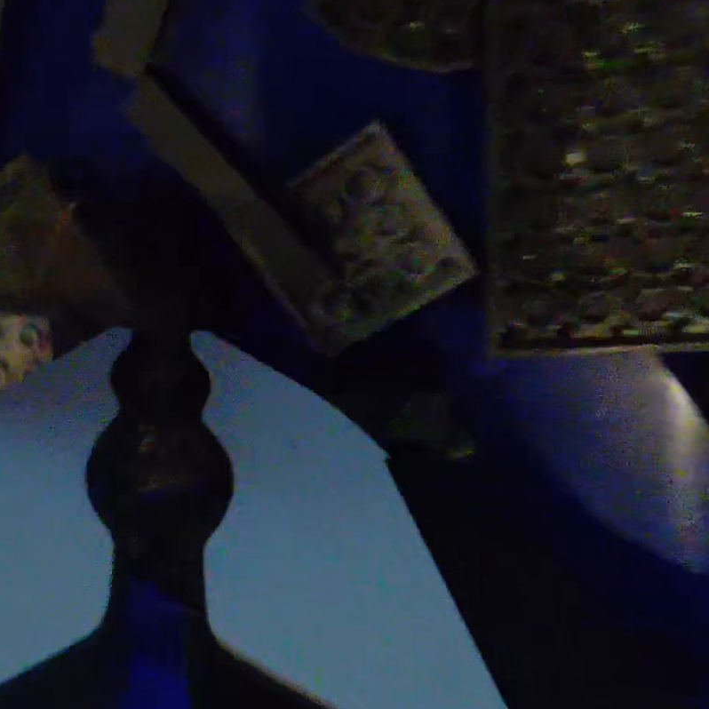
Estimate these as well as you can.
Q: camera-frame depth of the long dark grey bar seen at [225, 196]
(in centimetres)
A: Its depth is about 12.6 centimetres.
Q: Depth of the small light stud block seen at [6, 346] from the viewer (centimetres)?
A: It's roughly 12.5 centimetres from the lens.
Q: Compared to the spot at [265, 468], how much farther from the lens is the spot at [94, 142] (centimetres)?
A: Close to 4.0 centimetres.
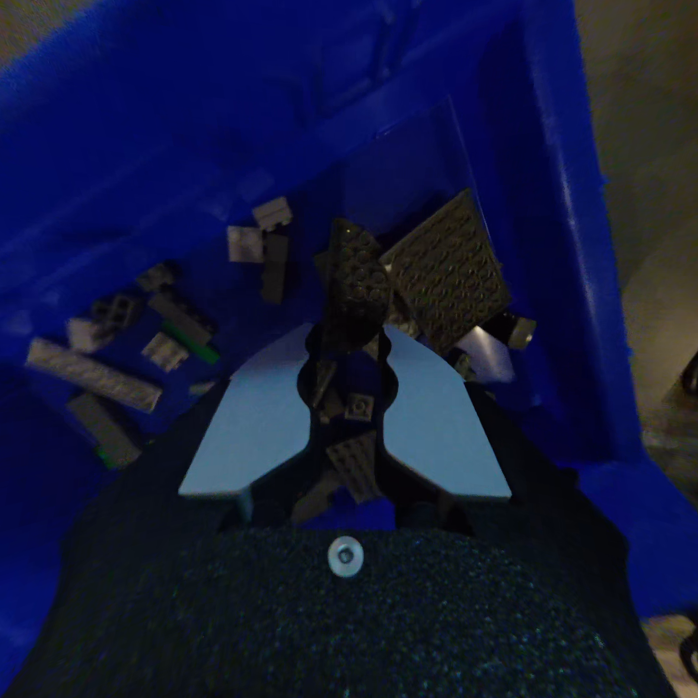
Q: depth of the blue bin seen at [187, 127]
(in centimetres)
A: Its depth is about 6.9 centimetres.
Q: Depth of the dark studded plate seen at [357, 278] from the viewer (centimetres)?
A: It's roughly 13.8 centimetres from the lens.
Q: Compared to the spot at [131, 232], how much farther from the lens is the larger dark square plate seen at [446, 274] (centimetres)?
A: Close to 3.8 centimetres.
